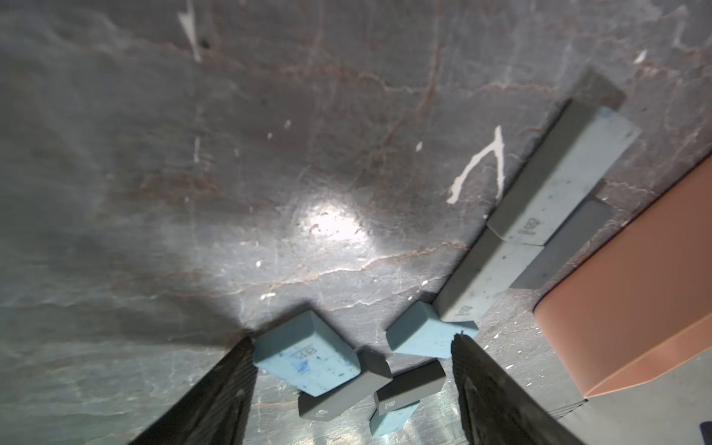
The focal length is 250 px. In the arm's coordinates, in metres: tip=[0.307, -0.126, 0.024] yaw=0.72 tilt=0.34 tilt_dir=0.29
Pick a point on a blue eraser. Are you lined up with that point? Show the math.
Blue eraser: at (304, 354)
Spot straight below the gripper: (346, 323)
Offset right in the picture ≈ -0.018 m
Offset up in the picture ≈ 0.004 m
Picture right, in the arm's axes = (cos(yaw), sin(yaw)) = (cos(0.72), sin(0.72)) = (0.752, 0.659)
Picture up, in the arm's axes = (-sin(yaw), cos(yaw)) = (-0.659, 0.752)
Move = offset right · picture right + offset up · picture up = -0.018 · (0.752, 0.659) + 0.004 · (-0.659, 0.752) = (-0.016, -0.009) m
Target = tip + move = (0.307, -0.126) + (-0.016, -0.009) = (0.291, -0.135) m
Distance to move = √((-0.016)² + (-0.009)²) = 0.018 m
Lined up (within 0.02 m)? 0.018 < 0.02, so yes
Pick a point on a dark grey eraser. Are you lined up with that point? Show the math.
Dark grey eraser: at (339, 401)
Spot straight below the gripper: (346, 323)
Offset right in the picture ≈ -0.006 m
Offset up in the picture ≈ -0.049 m
Picture right, in the arm's axes = (cos(yaw), sin(yaw)) = (cos(0.72), sin(0.72)) = (0.752, 0.659)
Picture up, in the arm's axes = (-sin(yaw), cos(yaw)) = (-0.659, 0.752)
Move = offset right · picture right + offset up · picture up = -0.006 · (0.752, 0.659) + (-0.049) · (-0.659, 0.752) = (0.028, -0.041) m
Target = tip + move = (0.307, -0.126) + (0.028, -0.041) = (0.335, -0.167) m
Distance to move = √(0.028² + (-0.041)²) = 0.050 m
Lined up (within 0.02 m)? 0.050 ≥ 0.02, so no
